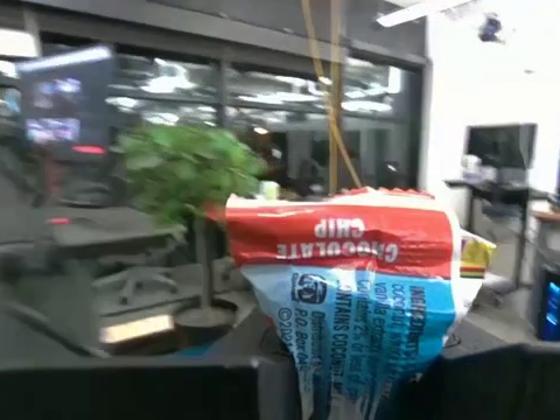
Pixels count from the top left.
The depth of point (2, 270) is 292 mm.
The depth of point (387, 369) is 61 mm.
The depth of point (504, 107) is 3520 mm.
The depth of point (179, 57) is 3461 mm.
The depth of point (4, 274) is 289 mm.
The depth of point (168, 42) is 3397 mm.
